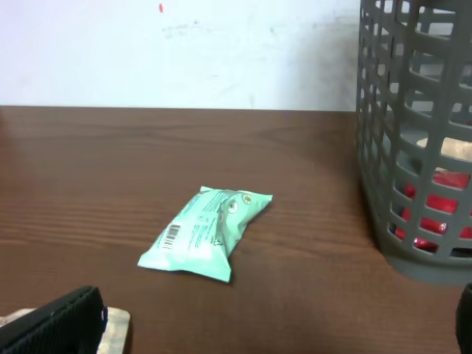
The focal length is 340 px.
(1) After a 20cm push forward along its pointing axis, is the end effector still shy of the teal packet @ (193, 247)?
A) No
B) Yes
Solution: A
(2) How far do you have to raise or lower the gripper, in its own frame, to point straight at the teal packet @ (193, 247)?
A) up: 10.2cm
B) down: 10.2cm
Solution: B
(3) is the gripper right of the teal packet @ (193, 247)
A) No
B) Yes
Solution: B
